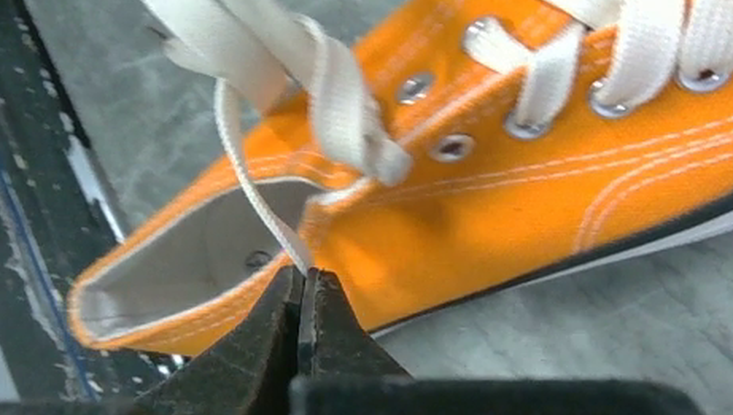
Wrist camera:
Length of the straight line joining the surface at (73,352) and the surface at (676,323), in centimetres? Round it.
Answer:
26
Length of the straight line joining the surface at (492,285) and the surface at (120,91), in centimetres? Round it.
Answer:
20
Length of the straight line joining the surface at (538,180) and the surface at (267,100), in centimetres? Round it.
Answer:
6
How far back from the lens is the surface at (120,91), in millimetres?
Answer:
291
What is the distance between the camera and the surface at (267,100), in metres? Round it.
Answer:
0.14
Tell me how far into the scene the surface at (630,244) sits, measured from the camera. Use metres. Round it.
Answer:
0.15
